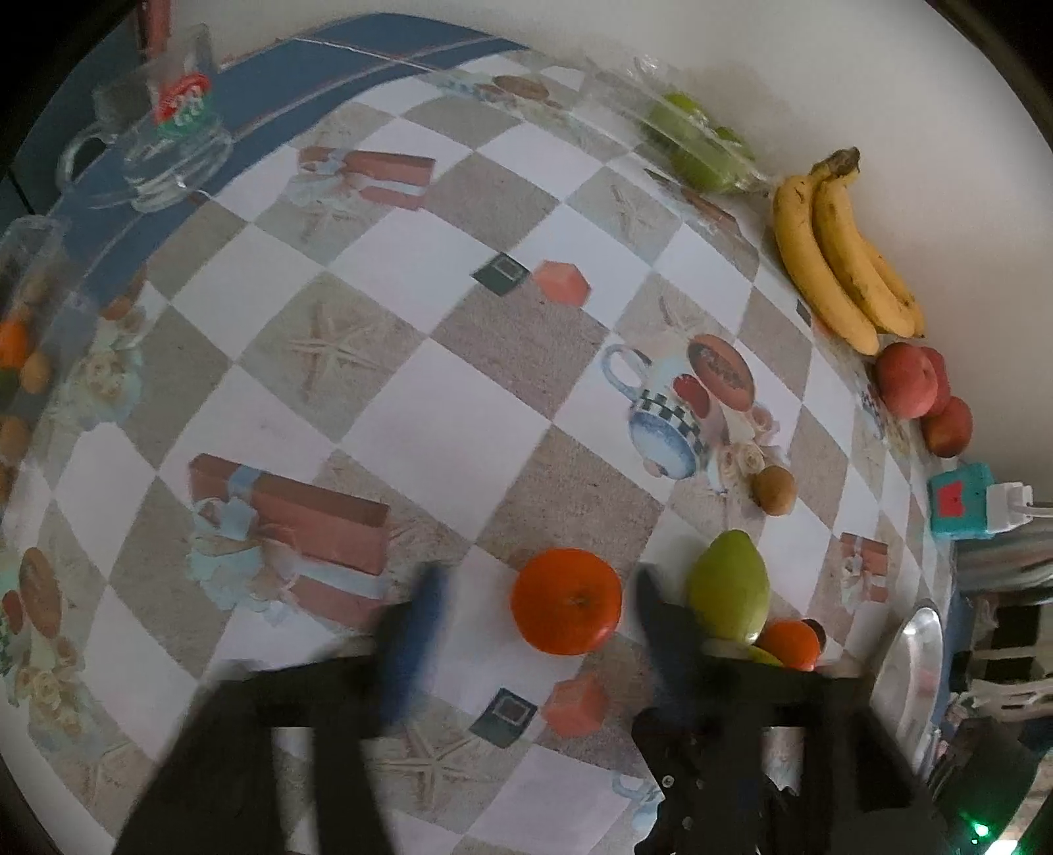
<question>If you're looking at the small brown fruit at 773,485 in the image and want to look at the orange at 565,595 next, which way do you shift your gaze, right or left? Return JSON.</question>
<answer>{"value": "left"}</answer>
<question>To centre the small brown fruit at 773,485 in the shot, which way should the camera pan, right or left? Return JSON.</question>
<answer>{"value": "right"}</answer>
